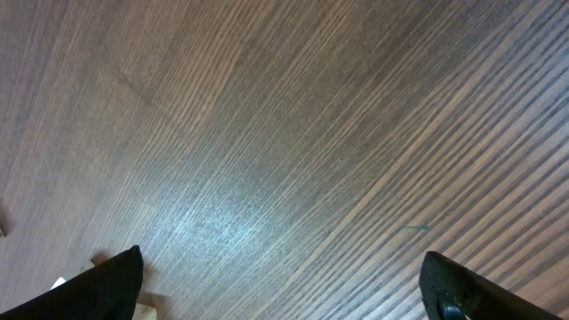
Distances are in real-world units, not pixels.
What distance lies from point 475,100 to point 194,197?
0.652 ft

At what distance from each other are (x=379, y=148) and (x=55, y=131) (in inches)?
10.73

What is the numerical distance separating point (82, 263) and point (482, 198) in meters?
0.345

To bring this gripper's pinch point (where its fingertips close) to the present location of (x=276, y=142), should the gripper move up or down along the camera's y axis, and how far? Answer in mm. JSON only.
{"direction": "up", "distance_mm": 46}

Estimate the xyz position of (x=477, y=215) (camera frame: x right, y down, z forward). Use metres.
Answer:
(0.118, 0.034, 0.171)

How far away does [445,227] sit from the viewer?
17.8 cm

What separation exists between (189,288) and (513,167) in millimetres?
252

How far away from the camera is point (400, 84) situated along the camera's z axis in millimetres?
168

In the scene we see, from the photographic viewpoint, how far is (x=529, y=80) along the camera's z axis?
0.492ft

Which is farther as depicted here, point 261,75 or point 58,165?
point 58,165

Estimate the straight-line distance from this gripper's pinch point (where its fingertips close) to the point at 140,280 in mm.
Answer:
47

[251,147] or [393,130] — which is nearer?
[393,130]

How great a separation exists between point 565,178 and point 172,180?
252mm

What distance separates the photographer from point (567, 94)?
14.7cm

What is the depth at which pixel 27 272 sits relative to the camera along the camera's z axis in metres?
0.312

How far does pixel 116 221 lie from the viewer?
0.256 metres

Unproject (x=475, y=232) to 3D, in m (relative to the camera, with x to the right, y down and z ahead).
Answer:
(0.118, 0.044, 0.174)

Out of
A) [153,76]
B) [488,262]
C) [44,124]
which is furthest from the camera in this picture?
[44,124]

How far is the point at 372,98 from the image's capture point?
17.4cm

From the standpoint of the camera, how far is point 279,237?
0.212 m

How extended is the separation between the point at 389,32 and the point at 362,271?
0.155 m

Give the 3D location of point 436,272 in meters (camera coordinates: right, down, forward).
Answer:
(0.046, 0.034, 0.085)

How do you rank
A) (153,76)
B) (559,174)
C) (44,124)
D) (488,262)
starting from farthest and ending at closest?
(44,124)
(153,76)
(488,262)
(559,174)

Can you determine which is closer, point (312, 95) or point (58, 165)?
point (312, 95)

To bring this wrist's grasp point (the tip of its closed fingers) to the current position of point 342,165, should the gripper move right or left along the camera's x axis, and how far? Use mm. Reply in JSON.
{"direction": "right", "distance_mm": 40}

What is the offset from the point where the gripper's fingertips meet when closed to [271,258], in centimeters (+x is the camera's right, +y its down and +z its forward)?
(-0.7, 4.0, 12.3)

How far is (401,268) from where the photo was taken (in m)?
0.192
